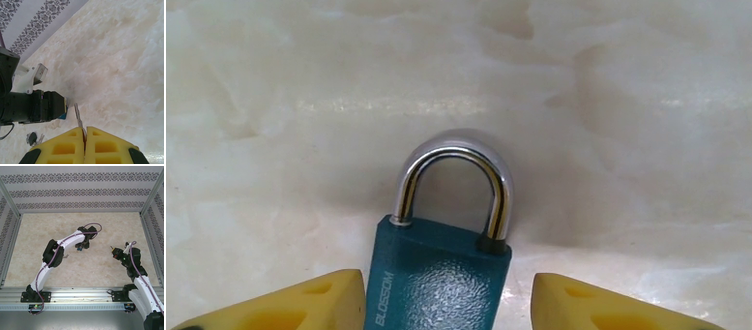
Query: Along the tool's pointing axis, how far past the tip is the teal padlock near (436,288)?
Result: about 0.006m
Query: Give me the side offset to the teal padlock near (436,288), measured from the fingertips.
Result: 0.003m to the left
